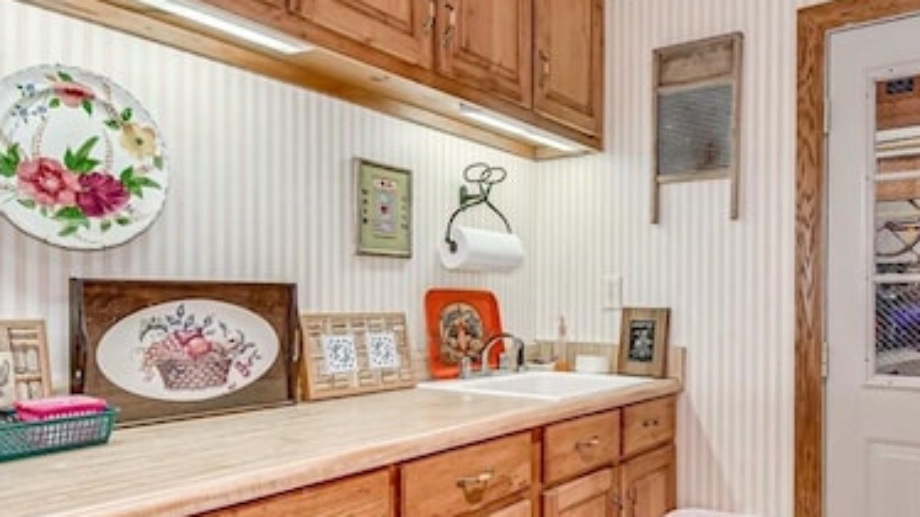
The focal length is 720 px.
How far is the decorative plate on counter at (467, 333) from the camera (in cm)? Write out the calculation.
Edges: (454, 288), (454, 377)
True span ≈ 30.6 cm
Span in pixels = 377 - 288 = 89 px
Depth = focal length · true span / span in pixels = 720 · 30.6 / 89 = 247.6 cm
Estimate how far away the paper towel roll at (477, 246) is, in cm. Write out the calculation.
Edges: (441, 246), (524, 257)
True span ≈ 27.7 cm
Span in pixels = √((524 - 441)² + (257 - 246)²) = 84 px
Depth = focal length · true span / span in pixels = 720 · 27.7 / 84 = 237.4 cm
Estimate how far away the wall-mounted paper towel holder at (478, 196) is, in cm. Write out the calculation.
Edges: (503, 167), (450, 252)
True span ≈ 36.3 cm
Span in pixels = √((503 - 450)² + (252 - 167)²) = 100 px
Depth = focal length · true span / span in pixels = 720 · 36.3 / 100 = 261.4 cm
